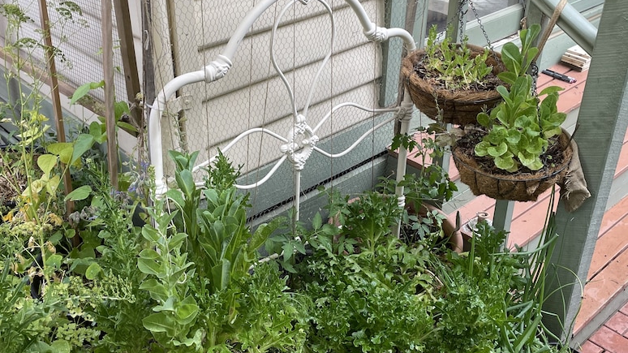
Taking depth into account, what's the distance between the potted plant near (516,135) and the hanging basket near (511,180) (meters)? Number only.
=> 0.124
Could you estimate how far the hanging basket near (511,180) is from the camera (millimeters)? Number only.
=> 2449
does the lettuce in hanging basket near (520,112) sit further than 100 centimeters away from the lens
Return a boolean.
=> true
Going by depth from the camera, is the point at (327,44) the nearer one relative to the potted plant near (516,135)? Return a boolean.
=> false
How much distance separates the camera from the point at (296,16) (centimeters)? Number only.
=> 288.5
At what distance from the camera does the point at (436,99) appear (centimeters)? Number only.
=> 260.2
